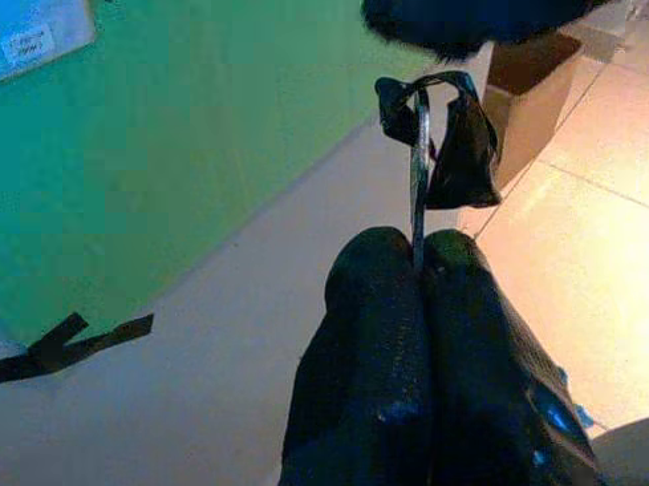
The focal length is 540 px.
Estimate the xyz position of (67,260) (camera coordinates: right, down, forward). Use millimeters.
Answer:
(-140, 9, 306)

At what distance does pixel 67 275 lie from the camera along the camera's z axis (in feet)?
1.022

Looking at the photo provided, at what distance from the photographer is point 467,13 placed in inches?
4.43

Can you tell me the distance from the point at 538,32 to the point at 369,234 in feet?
0.216

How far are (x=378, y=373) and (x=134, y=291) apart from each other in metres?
0.327

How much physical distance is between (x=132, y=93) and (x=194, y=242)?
0.130 m

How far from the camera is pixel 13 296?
29.1 centimetres

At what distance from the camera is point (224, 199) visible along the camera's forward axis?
39.2 cm

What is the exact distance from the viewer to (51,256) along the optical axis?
296mm

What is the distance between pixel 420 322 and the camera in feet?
0.238

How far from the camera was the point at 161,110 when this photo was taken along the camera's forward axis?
11.96 inches

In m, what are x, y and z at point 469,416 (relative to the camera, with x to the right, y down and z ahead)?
(0.016, 0.020, 0.061)

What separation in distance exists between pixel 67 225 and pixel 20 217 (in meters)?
0.027

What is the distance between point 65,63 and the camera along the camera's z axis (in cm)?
24.5

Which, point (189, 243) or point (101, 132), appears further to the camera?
point (189, 243)

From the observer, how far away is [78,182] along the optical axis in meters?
0.285

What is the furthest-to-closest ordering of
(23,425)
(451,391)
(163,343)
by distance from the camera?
(163,343), (23,425), (451,391)

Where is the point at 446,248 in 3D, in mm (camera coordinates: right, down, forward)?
(20, 1, 86)

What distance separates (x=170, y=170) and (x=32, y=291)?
0.098m

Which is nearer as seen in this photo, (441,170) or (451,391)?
(451,391)

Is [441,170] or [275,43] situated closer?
[441,170]

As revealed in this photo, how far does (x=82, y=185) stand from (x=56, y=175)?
0.64 inches

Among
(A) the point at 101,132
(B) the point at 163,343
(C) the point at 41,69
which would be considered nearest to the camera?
(C) the point at 41,69
